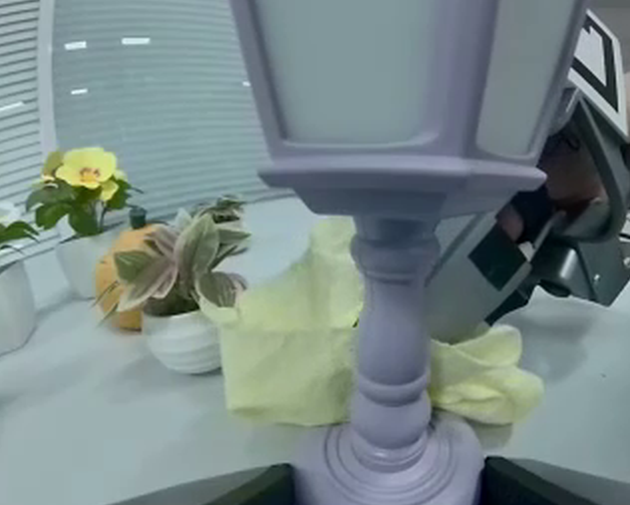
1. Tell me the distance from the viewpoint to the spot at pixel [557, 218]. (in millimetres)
~109mm
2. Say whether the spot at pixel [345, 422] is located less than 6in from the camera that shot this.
Yep
